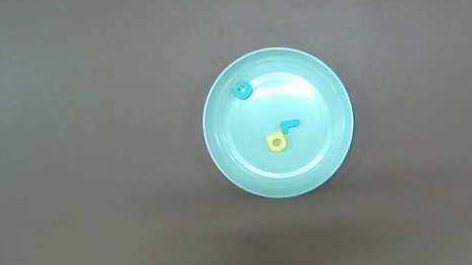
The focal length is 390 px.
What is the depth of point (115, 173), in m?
0.55
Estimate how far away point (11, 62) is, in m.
0.53
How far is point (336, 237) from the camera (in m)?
0.55
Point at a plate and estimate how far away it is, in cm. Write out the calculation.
Position in the image: (274, 89)
Edge pixels: (203, 122), (353, 122)
Apparent span = 353 − 203 = 150 px
True span ≈ 19.8 cm
Depth = focal length × true span / apparent span = 390 × 19.8 / 150 = 51.5 cm
